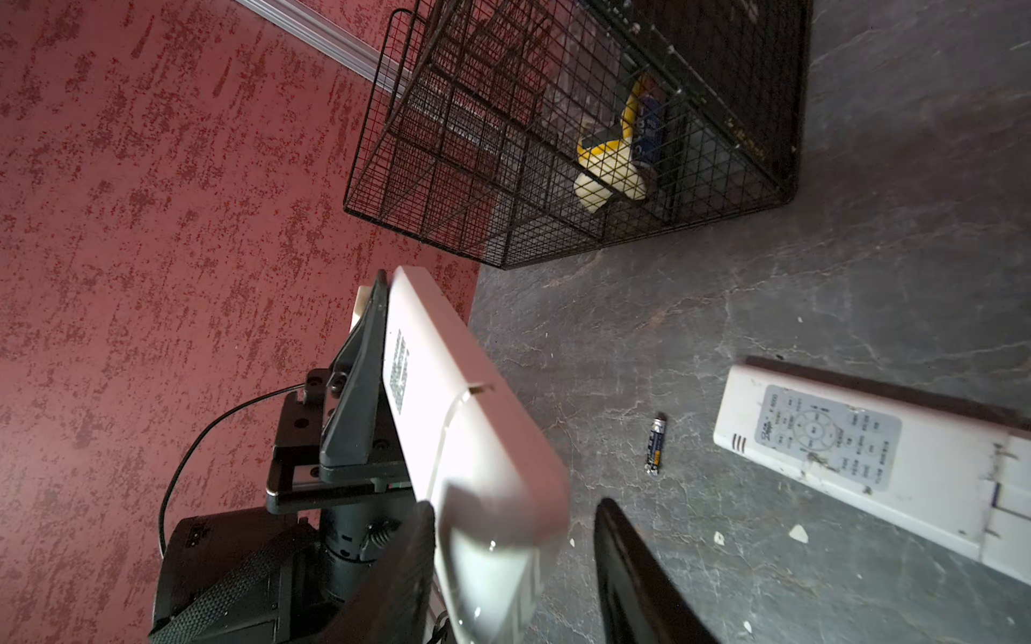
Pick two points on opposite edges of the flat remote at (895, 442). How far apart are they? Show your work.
True size ≈ 5.4 cm
Opposite edges: (865, 510), (912, 404)
Size in the image = √((912 − 865)² + (510 − 404)²) = 116 px
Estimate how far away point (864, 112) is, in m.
0.24
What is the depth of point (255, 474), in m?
0.54
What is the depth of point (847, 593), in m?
0.19
